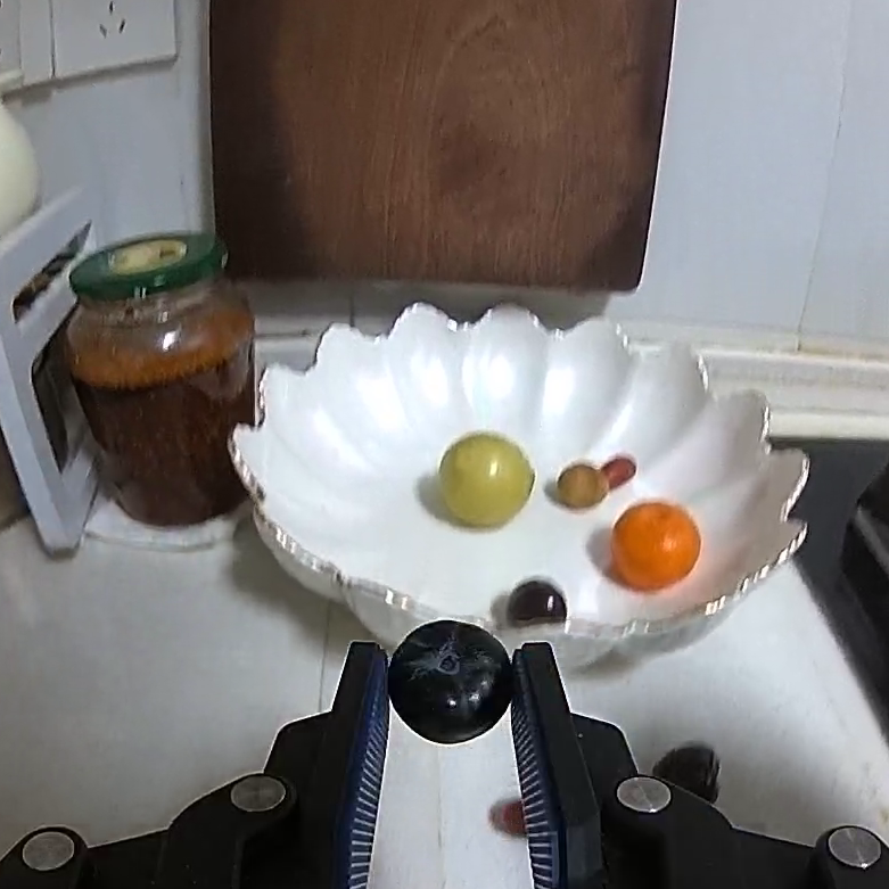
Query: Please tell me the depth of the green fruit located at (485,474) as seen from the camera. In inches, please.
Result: Roughly 13.7 in.
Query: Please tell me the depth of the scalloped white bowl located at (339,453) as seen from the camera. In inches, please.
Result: Roughly 15.5 in.
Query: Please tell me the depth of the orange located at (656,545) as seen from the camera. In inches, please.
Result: Roughly 12.5 in.
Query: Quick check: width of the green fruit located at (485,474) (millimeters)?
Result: 48 mm wide.
